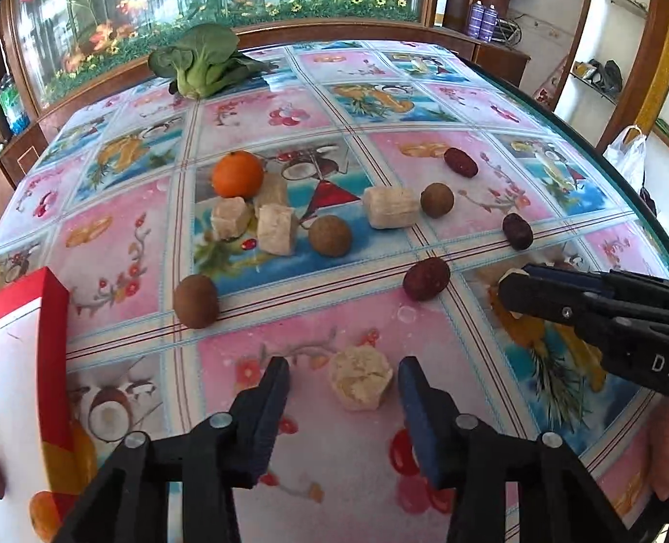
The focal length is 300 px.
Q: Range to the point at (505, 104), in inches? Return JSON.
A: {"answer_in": 13.4}
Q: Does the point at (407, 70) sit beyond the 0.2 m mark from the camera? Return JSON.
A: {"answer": true}
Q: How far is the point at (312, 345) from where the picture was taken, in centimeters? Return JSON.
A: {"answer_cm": 13.2}
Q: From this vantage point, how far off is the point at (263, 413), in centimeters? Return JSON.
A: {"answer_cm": 8.1}
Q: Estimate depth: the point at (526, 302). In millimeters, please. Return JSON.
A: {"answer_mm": 117}
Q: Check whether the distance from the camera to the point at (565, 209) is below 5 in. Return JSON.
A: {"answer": false}
